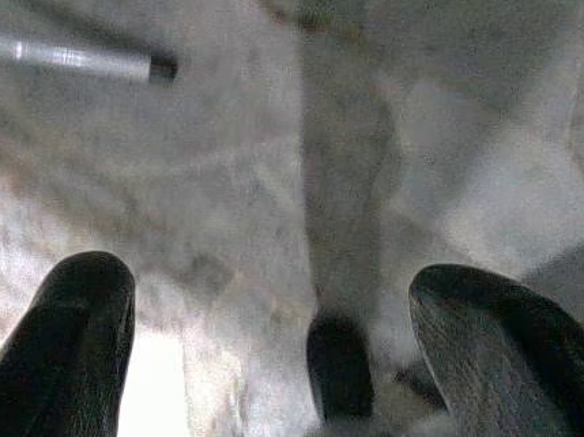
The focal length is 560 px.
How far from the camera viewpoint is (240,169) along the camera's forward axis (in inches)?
26.93

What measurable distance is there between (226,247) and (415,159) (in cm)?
24.8

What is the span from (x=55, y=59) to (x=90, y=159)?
142 millimetres

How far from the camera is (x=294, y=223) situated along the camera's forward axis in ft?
2.204

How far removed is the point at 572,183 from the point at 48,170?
0.639 m

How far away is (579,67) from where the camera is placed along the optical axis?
64.5 cm

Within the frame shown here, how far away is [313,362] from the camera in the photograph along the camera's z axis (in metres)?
0.634

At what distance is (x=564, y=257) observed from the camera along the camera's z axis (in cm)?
63.9

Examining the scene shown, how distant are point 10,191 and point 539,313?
77.0 cm

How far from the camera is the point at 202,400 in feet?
2.216

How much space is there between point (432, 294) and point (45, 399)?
0.201 feet

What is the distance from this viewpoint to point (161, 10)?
27.66 inches

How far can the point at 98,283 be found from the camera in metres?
0.085

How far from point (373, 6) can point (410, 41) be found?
0.061 metres

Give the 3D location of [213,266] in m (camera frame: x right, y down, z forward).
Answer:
(-0.099, 0.060, 0.684)

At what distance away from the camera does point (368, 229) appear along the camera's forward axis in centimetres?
66.1

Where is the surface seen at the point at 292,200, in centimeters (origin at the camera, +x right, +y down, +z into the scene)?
(-0.1, -2.0, 67.4)

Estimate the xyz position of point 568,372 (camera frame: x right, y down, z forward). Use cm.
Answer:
(3.2, 1.8, 6.6)
